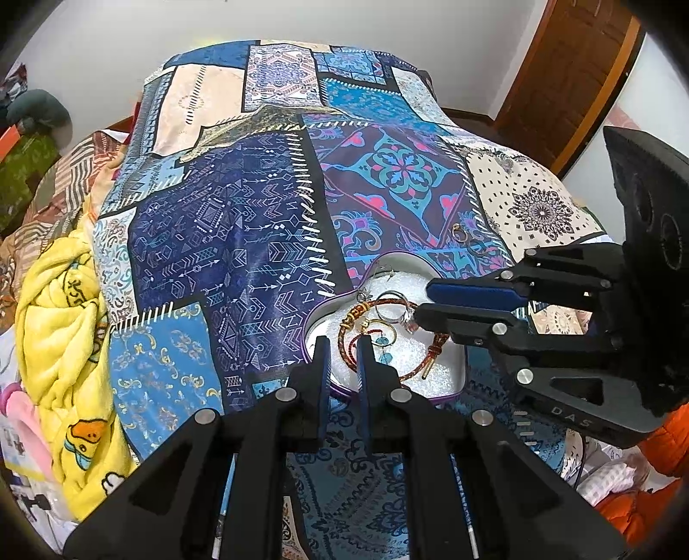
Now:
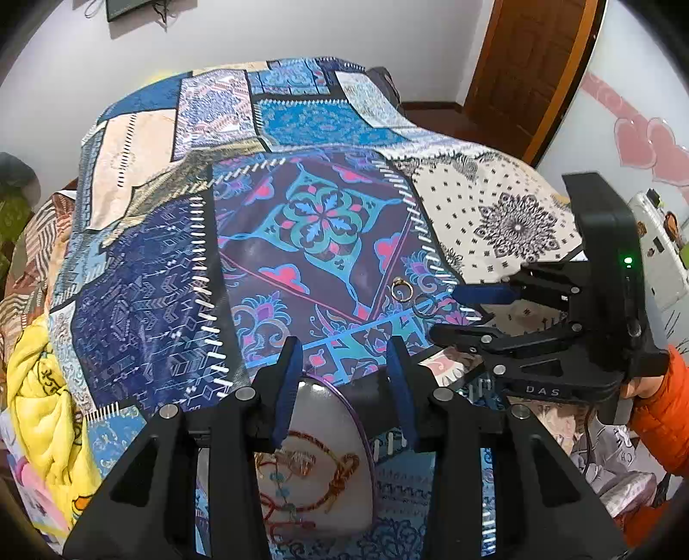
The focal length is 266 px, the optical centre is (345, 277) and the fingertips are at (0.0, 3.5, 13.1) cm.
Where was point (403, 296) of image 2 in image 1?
[460, 238]
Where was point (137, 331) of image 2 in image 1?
[231, 222]
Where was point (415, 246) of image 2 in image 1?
[467, 207]
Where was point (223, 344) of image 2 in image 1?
[323, 241]
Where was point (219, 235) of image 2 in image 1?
[321, 162]
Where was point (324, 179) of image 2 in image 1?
[402, 143]
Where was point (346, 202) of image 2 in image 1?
[421, 162]
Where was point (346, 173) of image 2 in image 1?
[418, 144]
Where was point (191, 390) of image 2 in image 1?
[285, 277]
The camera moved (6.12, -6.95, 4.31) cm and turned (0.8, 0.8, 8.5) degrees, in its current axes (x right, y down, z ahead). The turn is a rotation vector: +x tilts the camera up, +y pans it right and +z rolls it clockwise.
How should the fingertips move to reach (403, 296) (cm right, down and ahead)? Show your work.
In image 1: (460, 238)
Lens distortion: too large to triangulate
Depth ≈ 21.6 cm
Right of the camera = (x - centre x) · depth / focal length = (403 - 345) · 21.6 / 266 = 4.7 cm
Down from the camera = (y - centre y) · depth / focal length = (296 - 277) · 21.6 / 266 = 1.5 cm
From the fingertips = (right, down, depth) - fingertips = (4.7, 1.5, 21.6) - (0.0, 3.5, 13.1) = (4.7, -2.0, 8.5) cm
Between the fingers? no
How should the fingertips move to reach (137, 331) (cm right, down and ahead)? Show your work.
In image 1: (231, 222)
Lens distortion: too large to triangulate
Depth ≈ 15.6 cm
Right of the camera ≈ -16.3 cm
Down from the camera ≈ 4.2 cm
From the fingertips = (right, down, depth) - fingertips = (-16.3, 4.2, 15.6) - (0.0, 3.5, 13.1) = (-16.3, 0.7, 2.5) cm
Between the fingers? no
